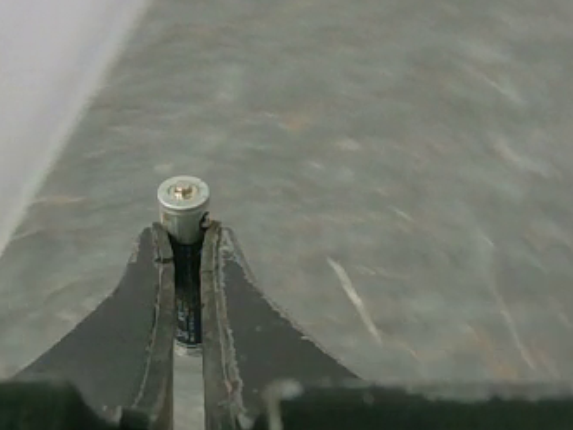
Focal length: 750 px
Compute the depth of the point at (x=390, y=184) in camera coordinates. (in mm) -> 536 millimeters
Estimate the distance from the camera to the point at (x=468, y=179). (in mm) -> 510 millimeters
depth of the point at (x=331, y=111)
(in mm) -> 597 millimeters
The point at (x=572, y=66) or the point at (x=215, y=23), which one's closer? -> the point at (x=572, y=66)
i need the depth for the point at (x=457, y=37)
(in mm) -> 572 millimeters
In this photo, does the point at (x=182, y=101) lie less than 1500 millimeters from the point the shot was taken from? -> yep
